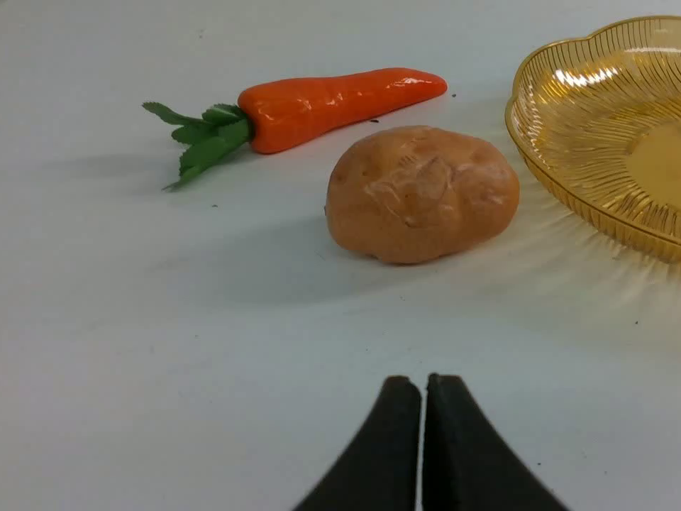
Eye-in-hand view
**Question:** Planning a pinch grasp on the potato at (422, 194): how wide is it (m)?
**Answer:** My estimate is 0.091 m.

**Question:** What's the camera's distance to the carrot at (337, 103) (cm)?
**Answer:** Maybe 40.5 cm.

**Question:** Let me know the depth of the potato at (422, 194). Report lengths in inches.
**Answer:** Depth: 11.1 in.

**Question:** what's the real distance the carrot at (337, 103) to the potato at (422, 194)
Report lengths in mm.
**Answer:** Roughly 150 mm in a straight line.

